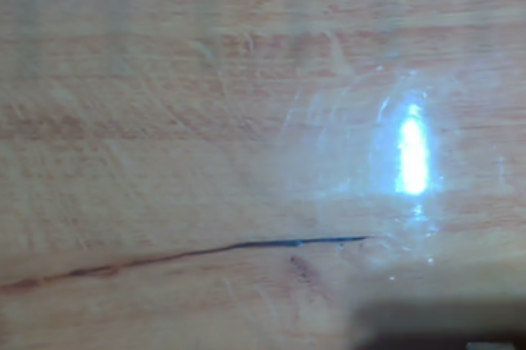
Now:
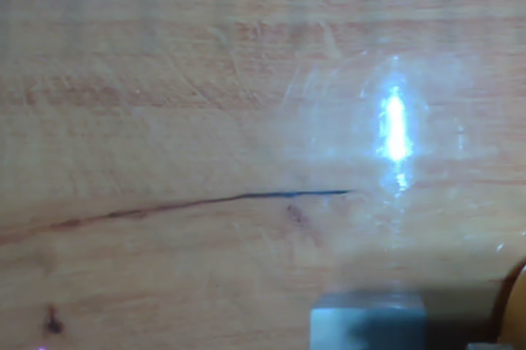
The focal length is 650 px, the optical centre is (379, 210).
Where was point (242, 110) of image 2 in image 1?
[233, 141]
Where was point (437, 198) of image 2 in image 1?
[474, 243]
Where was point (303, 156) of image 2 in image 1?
[308, 195]
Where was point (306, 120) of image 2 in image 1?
[311, 151]
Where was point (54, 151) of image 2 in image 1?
[4, 197]
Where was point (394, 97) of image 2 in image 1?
[416, 120]
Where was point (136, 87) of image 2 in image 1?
[103, 116]
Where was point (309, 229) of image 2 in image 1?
[317, 286]
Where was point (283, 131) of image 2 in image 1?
[283, 166]
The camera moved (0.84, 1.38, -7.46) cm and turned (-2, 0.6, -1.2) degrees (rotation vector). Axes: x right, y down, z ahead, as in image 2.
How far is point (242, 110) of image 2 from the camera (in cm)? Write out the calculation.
Same point in image 1: (233, 141)
Lens distortion: small
With the camera's turn undone = (233, 141) rotated by (2, -0.6, 1.2) degrees = (227, 115)
Disparity in x = 227 − 242 = -15 px
Pixels from centre = 227 − 379 = -152 px
Depth = (focal length × move right − pixels from centre × move ahead) ÷ disparity = (650 × 0.84 − (-152) × (-7.46)) ÷ (-15) = (546 − 1133.92) ÷ (-15) = -587.92 ÷ (-15) = 39.2 cm
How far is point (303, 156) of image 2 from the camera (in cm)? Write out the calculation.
Same point in image 1: (308, 195)
Lens distortion: small
With the camera's turn undone = (308, 195) rotated by (2, -0.6, 1.2) degrees = (302, 171)
Disparity in y = 171 − 156 = 15 px
Pixels from centre = 171 − 210 = -39 px
Depth = (focal length × move down − pixels from centre × move ahead) ÷ disparity = (650 × 1.38 − (-39) × (-7.46)) ÷ 15 = (897 − 290.94) ÷ 15 = 606.06 ÷ 15 = 40.4 cm
